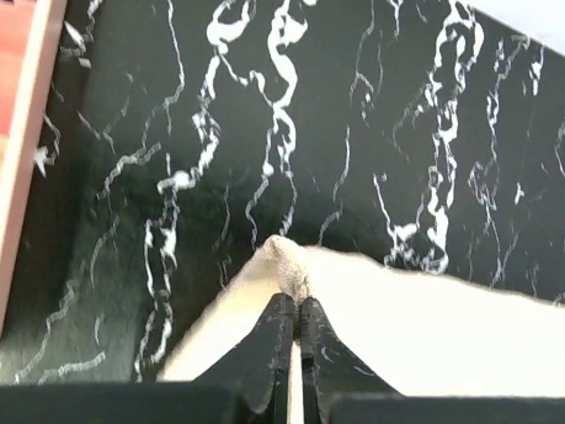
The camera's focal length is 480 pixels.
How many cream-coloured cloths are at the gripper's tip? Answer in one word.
One
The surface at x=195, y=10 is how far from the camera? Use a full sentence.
In camera coordinates, the surface at x=195, y=10 has a depth of 0.314 m.
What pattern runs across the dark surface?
White marble-like veins
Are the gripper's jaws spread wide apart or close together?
Close together
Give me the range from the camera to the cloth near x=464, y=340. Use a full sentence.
The cloth near x=464, y=340 appears at a camera distance of 0.345 m.
